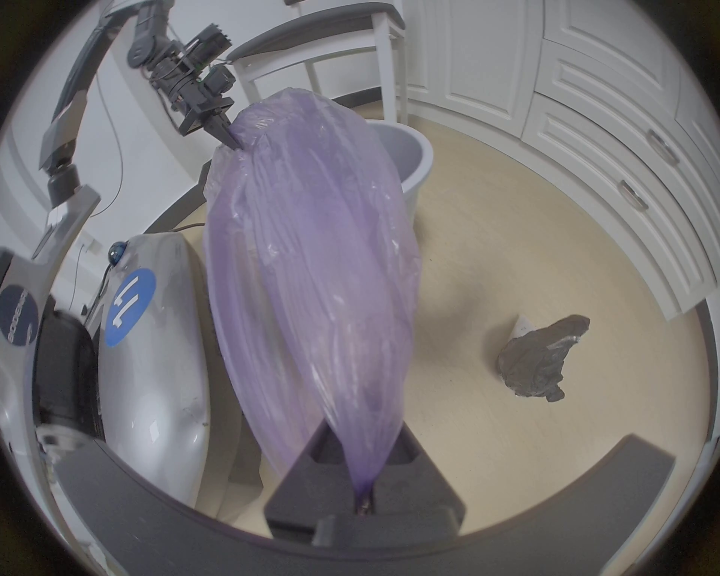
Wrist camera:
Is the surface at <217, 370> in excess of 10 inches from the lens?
Nope.
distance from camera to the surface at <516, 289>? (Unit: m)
0.318 meters.
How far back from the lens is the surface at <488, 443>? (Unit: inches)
8.6 inches.
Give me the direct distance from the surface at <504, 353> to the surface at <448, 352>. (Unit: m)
0.089 meters.
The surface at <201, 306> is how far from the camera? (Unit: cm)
17.3 centimeters.
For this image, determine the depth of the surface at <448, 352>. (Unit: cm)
29.5 centimeters.
